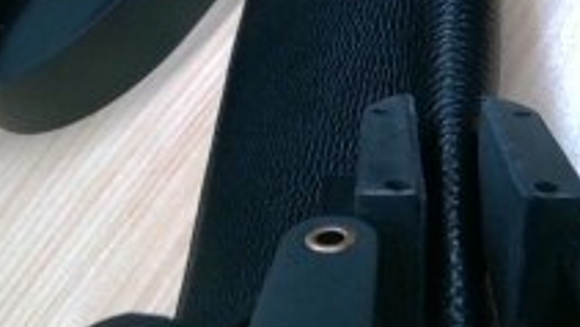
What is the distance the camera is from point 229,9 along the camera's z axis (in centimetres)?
24.0

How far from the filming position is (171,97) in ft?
0.755

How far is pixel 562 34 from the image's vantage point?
0.150 meters

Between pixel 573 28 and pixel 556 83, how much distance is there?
0.018 meters

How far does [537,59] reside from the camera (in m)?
0.151

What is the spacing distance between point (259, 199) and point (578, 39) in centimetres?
9.3

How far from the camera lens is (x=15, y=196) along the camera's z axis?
25.2cm

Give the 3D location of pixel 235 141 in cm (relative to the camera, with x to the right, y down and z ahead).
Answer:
(-1.5, -0.6, 17.2)

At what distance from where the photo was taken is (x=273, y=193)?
143 mm

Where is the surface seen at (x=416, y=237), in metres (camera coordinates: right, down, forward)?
(0.017, 0.010, 0.077)

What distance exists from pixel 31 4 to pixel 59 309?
7.80 inches

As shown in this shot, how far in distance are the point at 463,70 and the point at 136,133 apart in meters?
0.146

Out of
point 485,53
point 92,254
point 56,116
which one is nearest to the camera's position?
point 485,53

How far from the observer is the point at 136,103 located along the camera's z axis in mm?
241

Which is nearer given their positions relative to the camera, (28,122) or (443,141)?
(443,141)

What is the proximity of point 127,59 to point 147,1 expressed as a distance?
0.024 metres

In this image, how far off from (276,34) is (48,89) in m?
0.103

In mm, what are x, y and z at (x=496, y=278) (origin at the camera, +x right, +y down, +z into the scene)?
(30, 17, 85)

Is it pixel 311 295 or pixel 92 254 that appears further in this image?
pixel 92 254

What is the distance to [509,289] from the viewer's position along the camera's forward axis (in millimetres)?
78

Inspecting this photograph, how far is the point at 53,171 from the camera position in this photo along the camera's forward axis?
246 millimetres

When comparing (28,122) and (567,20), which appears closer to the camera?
(567,20)

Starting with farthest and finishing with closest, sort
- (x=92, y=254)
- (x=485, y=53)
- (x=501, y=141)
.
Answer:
(x=92, y=254)
(x=485, y=53)
(x=501, y=141)
